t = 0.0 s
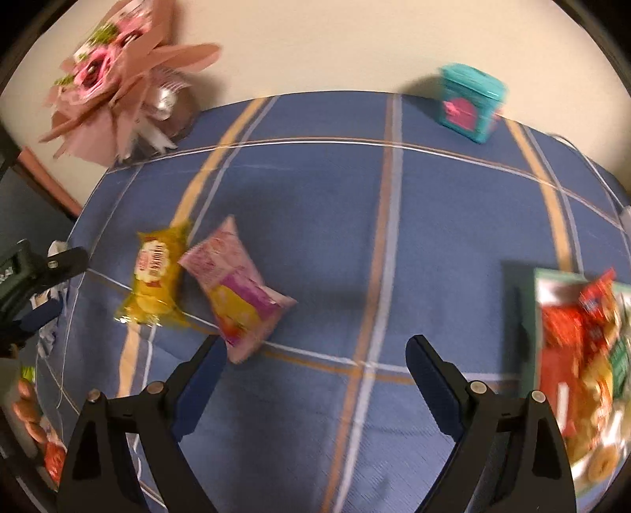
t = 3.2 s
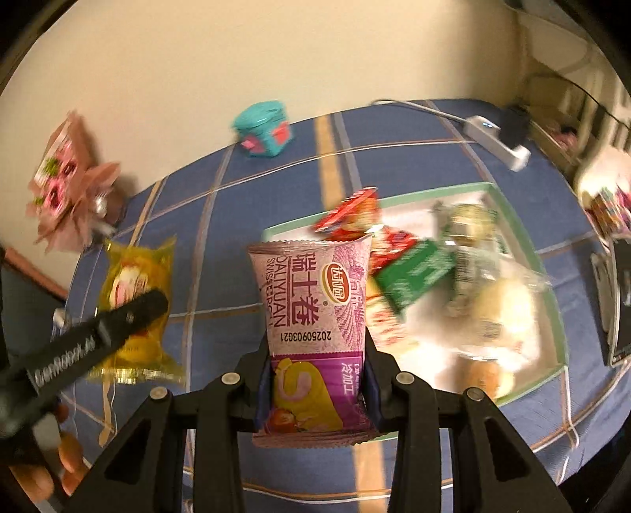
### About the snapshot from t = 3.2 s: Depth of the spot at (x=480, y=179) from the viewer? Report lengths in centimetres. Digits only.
26.5

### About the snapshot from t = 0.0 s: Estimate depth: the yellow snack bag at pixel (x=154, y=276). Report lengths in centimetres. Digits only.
17.1

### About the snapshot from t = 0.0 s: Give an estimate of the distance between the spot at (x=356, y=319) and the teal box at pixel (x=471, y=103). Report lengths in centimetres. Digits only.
27.5

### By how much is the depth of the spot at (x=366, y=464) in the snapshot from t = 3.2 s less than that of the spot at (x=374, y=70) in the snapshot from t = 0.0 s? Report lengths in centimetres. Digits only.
9.9

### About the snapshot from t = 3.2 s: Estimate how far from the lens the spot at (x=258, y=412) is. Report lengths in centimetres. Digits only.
6.5

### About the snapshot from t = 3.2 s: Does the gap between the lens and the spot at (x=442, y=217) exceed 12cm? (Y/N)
Y

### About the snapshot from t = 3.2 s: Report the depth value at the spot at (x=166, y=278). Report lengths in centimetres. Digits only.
15.0

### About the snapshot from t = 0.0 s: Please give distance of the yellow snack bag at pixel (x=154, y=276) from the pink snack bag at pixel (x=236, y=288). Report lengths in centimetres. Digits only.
8.1

